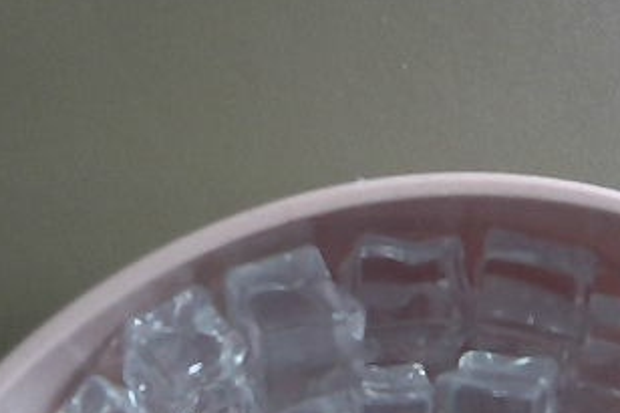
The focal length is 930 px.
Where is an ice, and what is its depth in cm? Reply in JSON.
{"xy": [409, 283], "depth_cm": 19.2}
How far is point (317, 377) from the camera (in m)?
0.188
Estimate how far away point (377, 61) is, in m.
0.242
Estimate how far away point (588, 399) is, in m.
0.192
